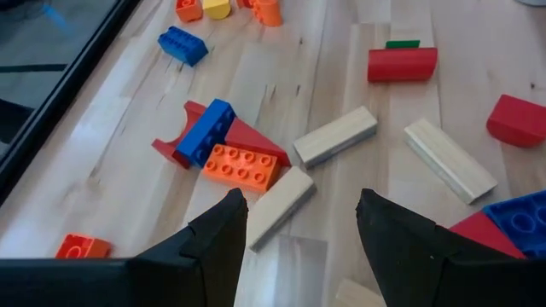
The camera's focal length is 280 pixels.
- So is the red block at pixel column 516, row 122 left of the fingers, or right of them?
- Right
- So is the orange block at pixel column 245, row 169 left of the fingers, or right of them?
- Left
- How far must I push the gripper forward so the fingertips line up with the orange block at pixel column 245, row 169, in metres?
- Roughly 0.126 metres
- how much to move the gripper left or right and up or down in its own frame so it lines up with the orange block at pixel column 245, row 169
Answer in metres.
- 0.037 metres to the left and 0.038 metres down
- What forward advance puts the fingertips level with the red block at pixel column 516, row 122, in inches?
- Roughly 4.5 inches
